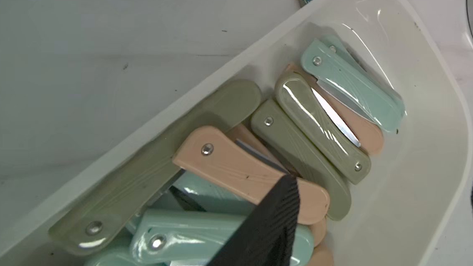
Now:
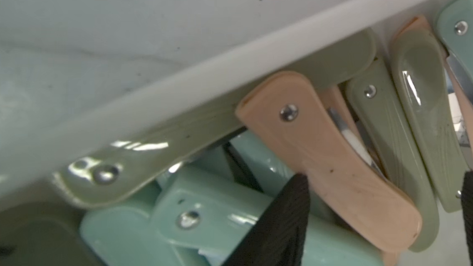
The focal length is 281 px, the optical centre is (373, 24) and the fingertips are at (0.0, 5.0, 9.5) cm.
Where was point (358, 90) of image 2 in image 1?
[260, 124]
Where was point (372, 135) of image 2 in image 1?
[281, 151]
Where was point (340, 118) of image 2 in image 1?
[249, 145]
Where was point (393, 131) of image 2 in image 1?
[295, 143]
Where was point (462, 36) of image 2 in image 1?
[320, 65]
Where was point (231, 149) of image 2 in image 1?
[176, 191]
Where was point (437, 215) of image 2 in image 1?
[348, 191]
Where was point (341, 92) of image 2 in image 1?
[248, 129]
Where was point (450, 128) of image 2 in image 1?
[336, 129]
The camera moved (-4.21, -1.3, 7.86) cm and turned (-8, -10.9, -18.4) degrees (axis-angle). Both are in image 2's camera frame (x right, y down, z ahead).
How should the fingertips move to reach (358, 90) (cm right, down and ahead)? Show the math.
Match in image 1: (260, 124)
Lens distortion: small
Corrected for the turn = (260, 124) rotated by (8, 10.9, 18.4) degrees = (303, 49)
Shift in x = 303 − 358 = -55 px
Pixels from centre = 303 − 373 = -70 px
Depth = (focal length × move right − pixels from centre × move ahead) / shift = (281 × (-4.21) − (-70) × 7.86) / (-55) = (-1183.01 − (-550.2)) / (-55) = -632.81 / (-55) = 11.5 cm
Right of the camera ≈ -0.6 cm
Down from the camera ≈ 2.5 cm
Offset = (right, down, depth) − fingertips = (-0.6, 2.5, 11.5) − (0.0, 5.0, 9.5) = (-0.6, -2.5, 2.0) cm
Between the fingers? no
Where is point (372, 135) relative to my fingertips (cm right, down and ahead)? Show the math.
Match in image 1: (281, 151)
Lens distortion: small
Corrected for the turn = (281, 151) rotated by (8, 10.9, 18.4) degrees = (314, 78)
Shift in x = 314 − 372 = -58 px
Pixels from centre = 314 − 373 = -59 px
Depth = (focal length × move right − pixels from centre × move ahead) / shift = (281 × (-4.21) − (-59) × 7.86) / (-58) = (-1183.01 − (-463.74)) / (-58) = -719.27 / (-58) = 12.4 cm
Right of the camera ≈ -0.1 cm
Down from the camera ≈ 4.5 cm
Offset = (right, down, depth) − fingertips = (-0.1, 4.5, 12.4) − (0.0, 5.0, 9.5) = (-0.1, -0.5, 2.9) cm
Between the fingers? no
